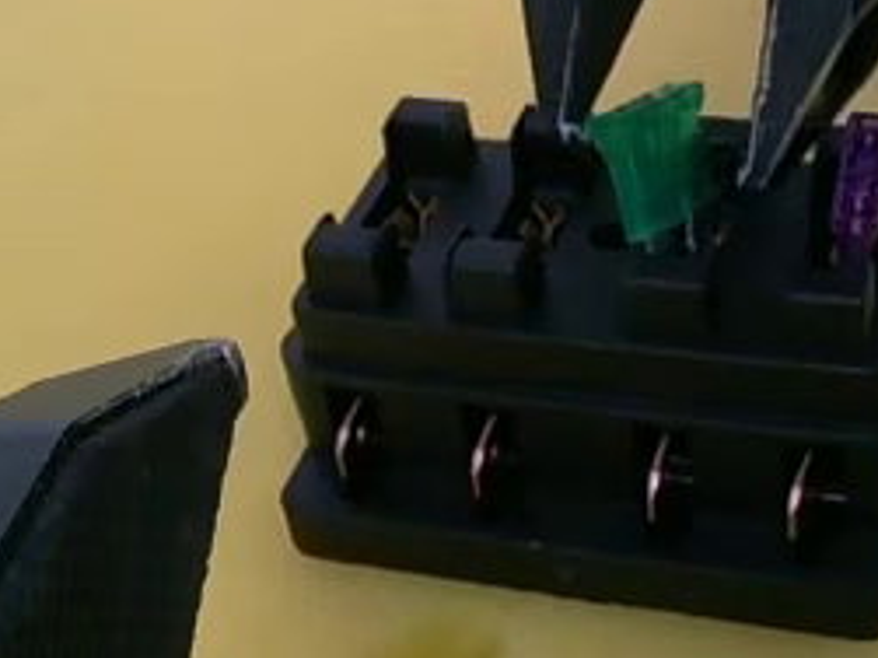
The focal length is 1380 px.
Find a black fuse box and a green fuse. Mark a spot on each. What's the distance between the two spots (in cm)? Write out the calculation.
Black fuse box: pixel (725, 428), depth ~ 13.1 cm
Green fuse: pixel (655, 141), depth ~ 13.3 cm
Gap in the image plane ~ 2.8 cm
Depth gap = 13.3 - 13.1 = 0.2 cm
Total distance = sqrt(gap in the image plane**2 + depth gap**2) = sqrt(2.8**2 + 0.2**2) = 2.8 cm
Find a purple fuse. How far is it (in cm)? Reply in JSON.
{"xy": [872, 141], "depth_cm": 13.5}
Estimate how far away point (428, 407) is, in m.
0.142
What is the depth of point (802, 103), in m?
0.129
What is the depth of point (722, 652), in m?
0.134
